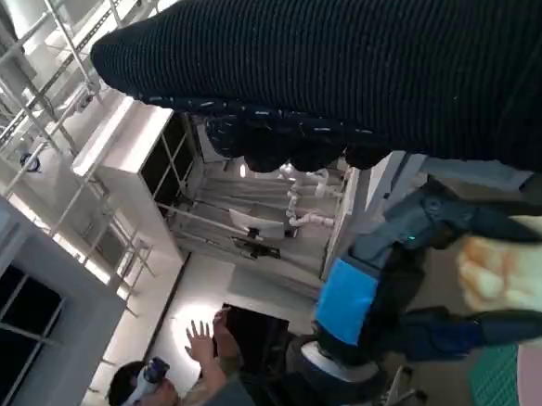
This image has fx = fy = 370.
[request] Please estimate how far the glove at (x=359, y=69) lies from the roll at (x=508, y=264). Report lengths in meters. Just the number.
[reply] 0.16
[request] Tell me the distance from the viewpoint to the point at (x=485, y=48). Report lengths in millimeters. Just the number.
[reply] 95
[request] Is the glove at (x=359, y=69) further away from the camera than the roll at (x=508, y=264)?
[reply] No.
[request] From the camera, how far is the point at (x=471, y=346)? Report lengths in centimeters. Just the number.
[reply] 21
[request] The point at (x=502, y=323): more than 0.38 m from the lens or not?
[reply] No.
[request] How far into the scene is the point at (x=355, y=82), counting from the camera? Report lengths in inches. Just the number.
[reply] 4
